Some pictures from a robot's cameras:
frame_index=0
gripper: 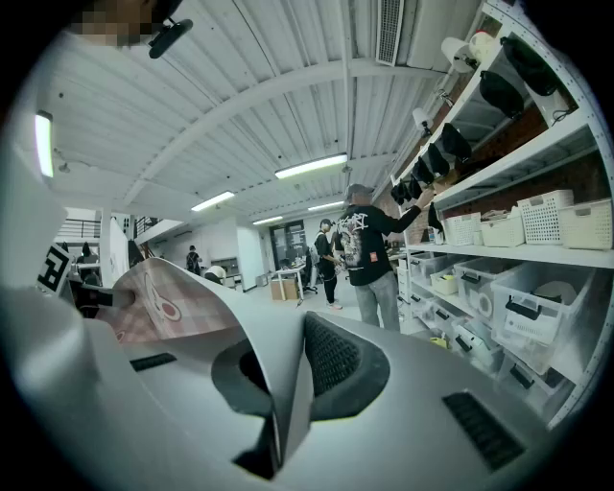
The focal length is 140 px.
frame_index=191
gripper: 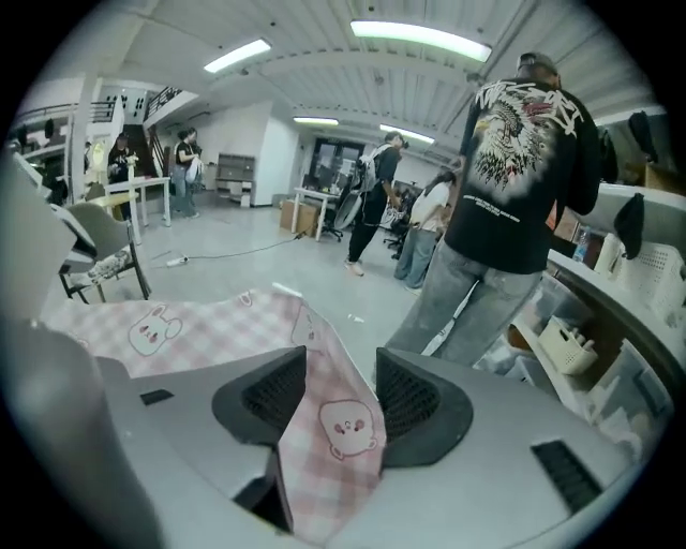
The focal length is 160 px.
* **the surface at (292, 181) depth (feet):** 15
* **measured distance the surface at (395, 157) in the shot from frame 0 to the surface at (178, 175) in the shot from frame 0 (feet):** 13
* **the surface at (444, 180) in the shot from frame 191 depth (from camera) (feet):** 5
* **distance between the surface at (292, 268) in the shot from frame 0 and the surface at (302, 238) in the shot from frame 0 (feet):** 6
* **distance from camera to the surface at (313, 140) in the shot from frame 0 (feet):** 7
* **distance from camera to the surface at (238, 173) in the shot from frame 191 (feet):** 10
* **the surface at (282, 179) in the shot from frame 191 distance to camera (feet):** 14
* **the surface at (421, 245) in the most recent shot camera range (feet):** 6
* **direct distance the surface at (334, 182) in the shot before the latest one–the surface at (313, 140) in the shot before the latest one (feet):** 6
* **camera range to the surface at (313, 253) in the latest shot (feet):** 7
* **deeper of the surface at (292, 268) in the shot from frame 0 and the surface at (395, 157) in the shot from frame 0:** surface at (292, 268) in the shot from frame 0
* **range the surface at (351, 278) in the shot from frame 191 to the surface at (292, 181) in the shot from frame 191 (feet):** 14
